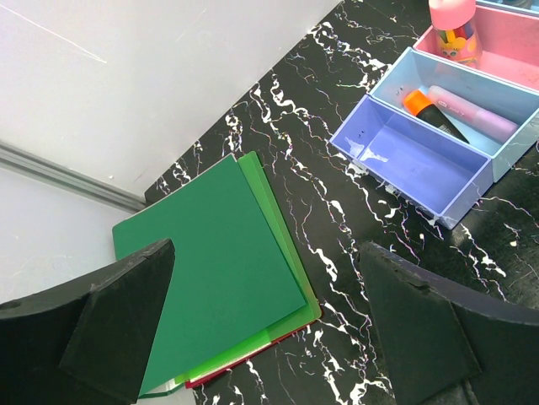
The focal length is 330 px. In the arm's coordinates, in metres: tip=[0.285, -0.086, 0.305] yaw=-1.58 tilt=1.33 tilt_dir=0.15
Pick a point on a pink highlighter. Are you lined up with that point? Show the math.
Pink highlighter: pixel (485, 121)
Where the gripper would land if lowered straight down: (409, 311)
Gap right in the picture ≈ 0.121 m
Gap up in the picture ≈ 0.199 m
Picture right, in the arm's axes = (cos(yaw), sin(yaw)) = (cos(-1.58), sin(-1.58)) = (-0.009, -1.000)
Picture up, in the arm's axes = (-sin(yaw), cos(yaw)) = (1.000, -0.009)
Move = gap right × picture right + gap up × picture up = 0.121 × (-0.009, -1.000) + 0.199 × (1.000, -0.009) = (0.198, -0.123) m
New position = tip + move = (0.285, -0.086) + (0.198, -0.123) = (0.483, -0.209) m
Length of the move = √(0.198² + (-0.123)²) = 0.233 m
Lined up (within 0.02 m)? 0.233 ≥ 0.02, so no
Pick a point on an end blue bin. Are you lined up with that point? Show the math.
End blue bin: pixel (434, 170)
Where the gripper would land if lowered straight down: (409, 311)
Gap right in the picture ≈ 0.057 m
Gap up in the picture ≈ 0.164 m
Picture right, in the arm's axes = (cos(yaw), sin(yaw)) = (cos(-1.58), sin(-1.58)) = (-0.009, -1.000)
Picture up, in the arm's axes = (-sin(yaw), cos(yaw)) = (1.000, -0.009)
Move = gap right × picture right + gap up × picture up = 0.057 × (-0.009, -1.000) + 0.164 × (1.000, -0.009) = (0.163, -0.058) m
New position = tip + move = (0.285, -0.086) + (0.163, -0.058) = (0.448, -0.144) m
Length of the move = √(0.163² + (-0.058)²) = 0.173 m
Lined up (within 0.02 m)? 0.173 ≥ 0.02, so no
